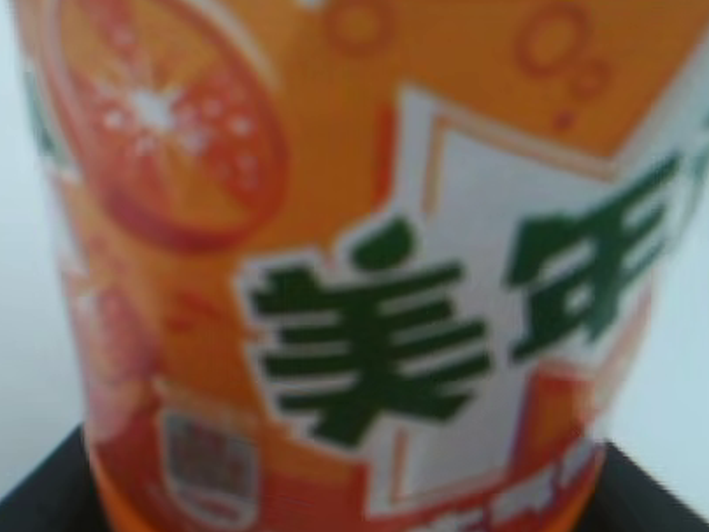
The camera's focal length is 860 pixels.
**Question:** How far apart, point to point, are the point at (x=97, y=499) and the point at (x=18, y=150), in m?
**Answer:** Around 0.250 meters.

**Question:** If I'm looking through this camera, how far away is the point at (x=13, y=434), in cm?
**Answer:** Around 21.6 centimeters.

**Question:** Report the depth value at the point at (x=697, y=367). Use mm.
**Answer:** Around 240 millimeters.

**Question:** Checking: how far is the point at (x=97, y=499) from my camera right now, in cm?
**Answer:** Around 9.5 centimeters.

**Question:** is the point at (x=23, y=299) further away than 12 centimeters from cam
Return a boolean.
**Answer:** True

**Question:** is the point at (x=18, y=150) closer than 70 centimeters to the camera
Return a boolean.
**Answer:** True

